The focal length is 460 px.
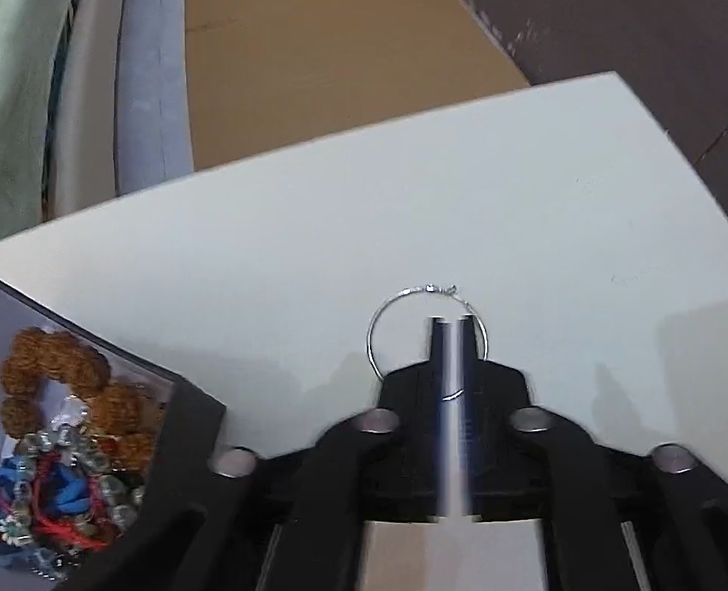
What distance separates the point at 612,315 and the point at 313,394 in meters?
0.144

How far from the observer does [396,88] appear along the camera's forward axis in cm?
83.8

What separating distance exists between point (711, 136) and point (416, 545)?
0.665 m

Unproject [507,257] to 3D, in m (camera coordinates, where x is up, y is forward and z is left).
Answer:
(0.017, 0.212, -0.068)

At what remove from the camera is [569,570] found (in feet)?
0.165

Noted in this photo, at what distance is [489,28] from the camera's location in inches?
36.04

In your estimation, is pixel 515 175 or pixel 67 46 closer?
pixel 515 175

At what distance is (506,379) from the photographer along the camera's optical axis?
0.100 m

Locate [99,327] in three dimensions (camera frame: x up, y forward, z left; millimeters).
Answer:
(-20, 189, 123)

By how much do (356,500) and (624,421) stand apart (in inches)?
6.53

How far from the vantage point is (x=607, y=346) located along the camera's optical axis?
19.6cm

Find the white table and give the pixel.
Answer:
(597, 214)

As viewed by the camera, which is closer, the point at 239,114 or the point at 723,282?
the point at 723,282

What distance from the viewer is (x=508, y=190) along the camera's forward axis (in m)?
0.225

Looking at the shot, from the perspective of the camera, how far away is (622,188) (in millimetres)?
228

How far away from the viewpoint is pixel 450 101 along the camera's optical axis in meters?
0.832

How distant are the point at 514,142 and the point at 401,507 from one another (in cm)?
21.6

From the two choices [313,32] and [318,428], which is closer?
[318,428]
